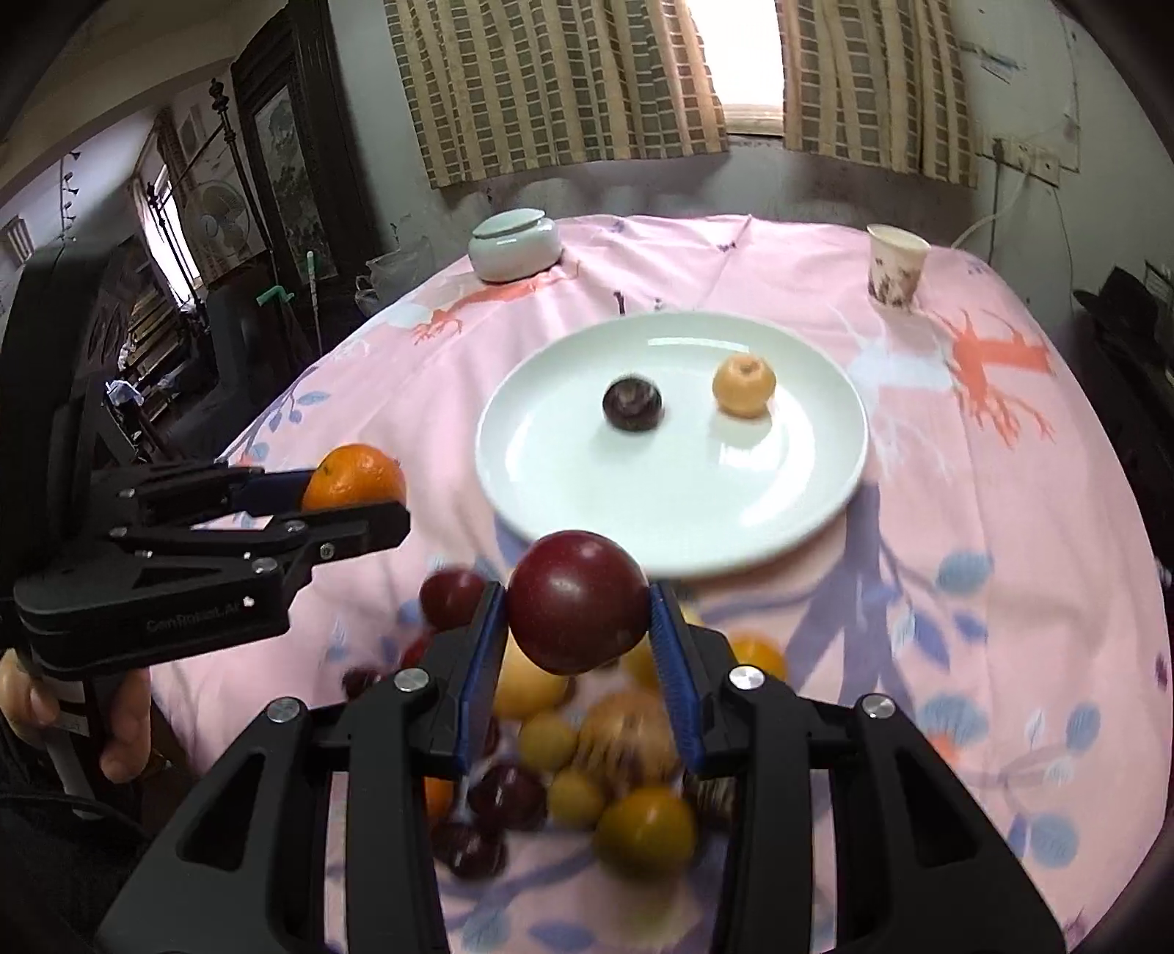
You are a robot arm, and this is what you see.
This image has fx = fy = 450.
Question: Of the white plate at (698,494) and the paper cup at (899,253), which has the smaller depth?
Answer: the white plate

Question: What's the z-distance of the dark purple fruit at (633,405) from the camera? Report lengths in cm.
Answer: 29.5 cm

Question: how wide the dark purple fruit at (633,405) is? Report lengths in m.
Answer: 0.040 m

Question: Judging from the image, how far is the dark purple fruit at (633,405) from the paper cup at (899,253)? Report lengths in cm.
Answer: 33.0 cm

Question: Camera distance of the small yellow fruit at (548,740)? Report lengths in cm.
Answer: 16.2 cm

